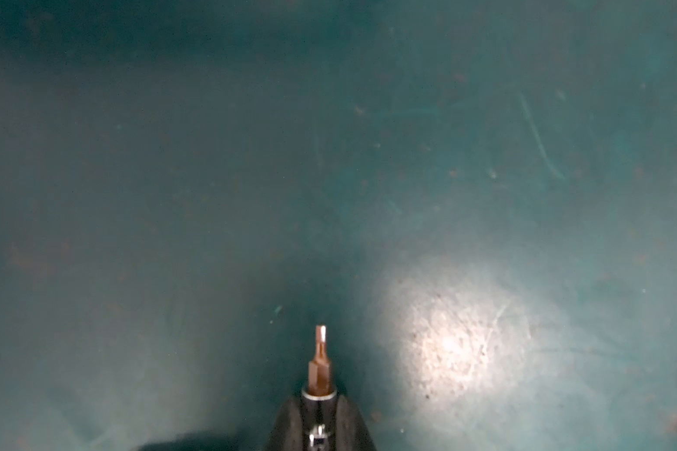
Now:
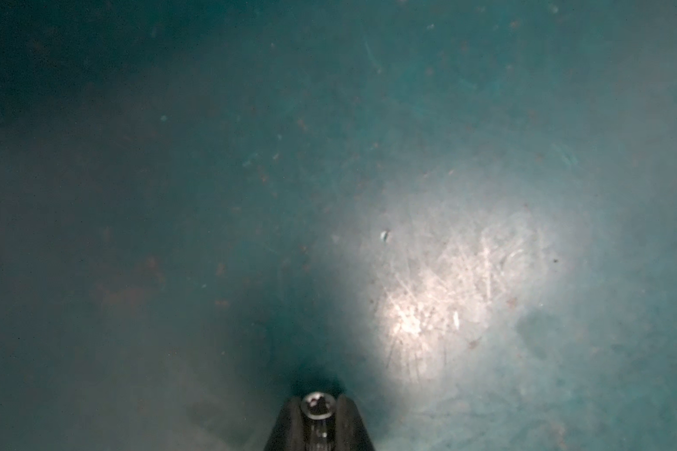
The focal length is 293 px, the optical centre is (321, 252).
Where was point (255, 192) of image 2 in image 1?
[176, 221]
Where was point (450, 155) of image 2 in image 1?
[360, 260]
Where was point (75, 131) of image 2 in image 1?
[38, 107]
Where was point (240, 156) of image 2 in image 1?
[173, 185]
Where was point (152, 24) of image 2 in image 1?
[135, 45]
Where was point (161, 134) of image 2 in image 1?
[110, 139]
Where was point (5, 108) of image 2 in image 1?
out of view
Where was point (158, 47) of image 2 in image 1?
[134, 66]
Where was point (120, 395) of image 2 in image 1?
out of view
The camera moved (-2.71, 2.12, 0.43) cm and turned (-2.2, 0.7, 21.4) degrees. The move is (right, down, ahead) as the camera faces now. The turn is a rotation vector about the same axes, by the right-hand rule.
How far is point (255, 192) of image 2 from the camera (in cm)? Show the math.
Match in image 1: (176, 221)
Lens distortion: small
Without the rotation = (176, 221) rotated by (2.2, -0.7, -21.4) degrees = (168, 266)
Disparity in x = 168 - 255 = -87 px
Pixels from centre = 168 - 321 = -153 px
Depth = (focal length · move right - pixels from centre · move ahead) / disparity = (293 · (-2.71) - (-153) · 0.43) / (-87) = (-794.03 - (-65.79)) / (-87) = -728.24 / (-87) = 8.4 cm
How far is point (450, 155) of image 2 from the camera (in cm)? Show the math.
Match in image 1: (360, 260)
Lens distortion: small
Without the rotation = (360, 260) rotated by (2.2, -0.7, -21.4) degrees = (355, 235)
Disparity in x = 355 - 450 = -95 px
Pixels from centre = 355 - 321 = 34 px
Depth = (focal length · move right - pixels from centre · move ahead) / disparity = (293 · (-2.71) - 34 · 0.43) / (-95) = (-794.03 - 14.62) / (-95) = -808.65 / (-95) = 8.5 cm
